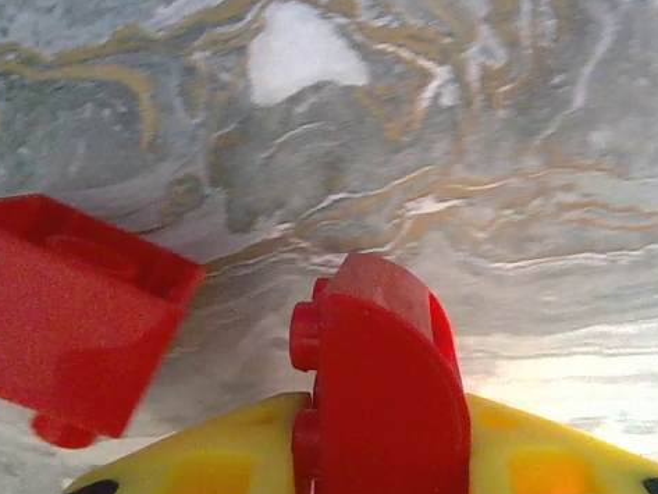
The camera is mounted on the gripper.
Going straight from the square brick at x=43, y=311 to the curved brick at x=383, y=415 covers 4.4 centimetres.
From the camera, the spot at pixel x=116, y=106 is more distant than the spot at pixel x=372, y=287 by 2.1 centimetres.
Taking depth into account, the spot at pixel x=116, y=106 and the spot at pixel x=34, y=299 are 4.2 centimetres apart.
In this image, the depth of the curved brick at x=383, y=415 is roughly 7.1 centimetres.
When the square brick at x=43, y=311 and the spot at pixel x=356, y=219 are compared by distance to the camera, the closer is the square brick at x=43, y=311.
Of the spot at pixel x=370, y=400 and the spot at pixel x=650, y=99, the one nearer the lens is the spot at pixel x=370, y=400.
